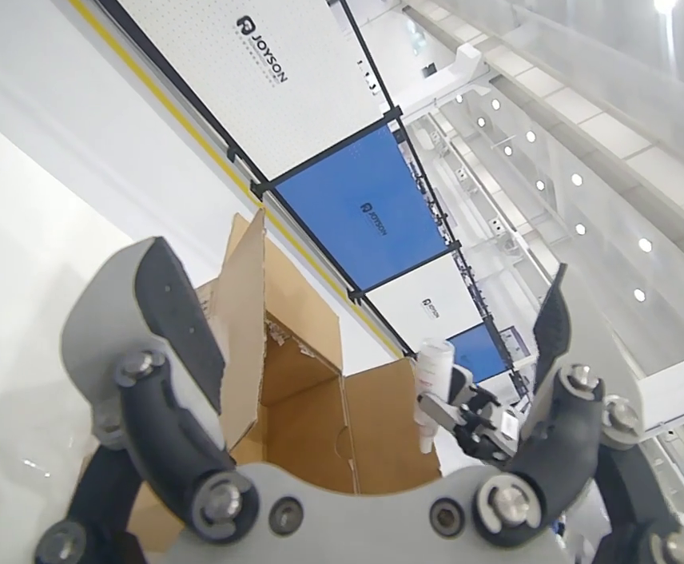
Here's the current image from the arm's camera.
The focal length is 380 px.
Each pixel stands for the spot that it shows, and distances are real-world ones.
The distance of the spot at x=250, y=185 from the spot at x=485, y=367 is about 159 inches.
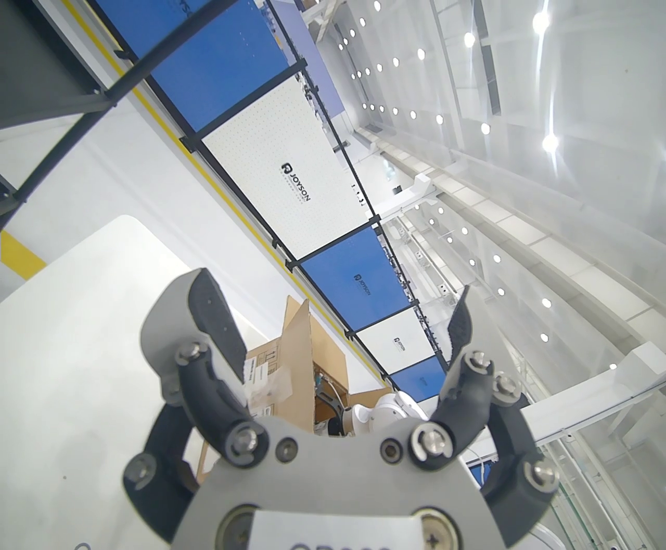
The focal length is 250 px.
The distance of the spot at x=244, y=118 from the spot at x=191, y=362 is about 99 inches.
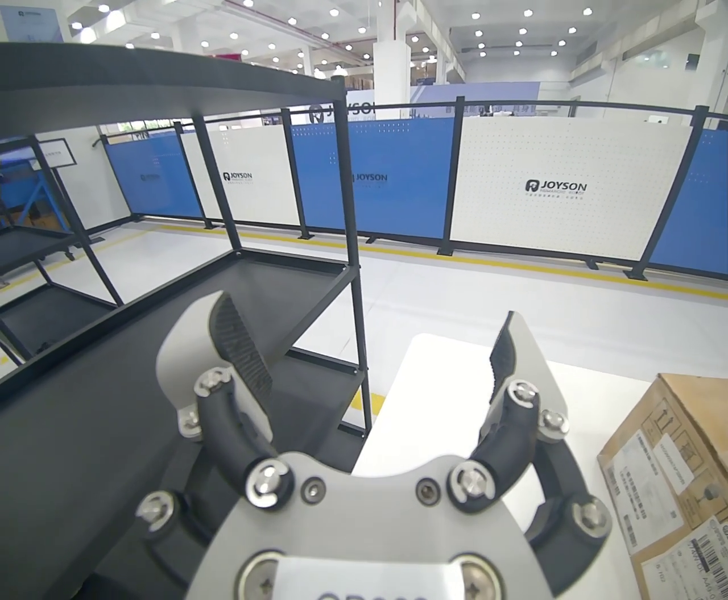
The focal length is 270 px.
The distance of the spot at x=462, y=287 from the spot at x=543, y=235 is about 33 inches.
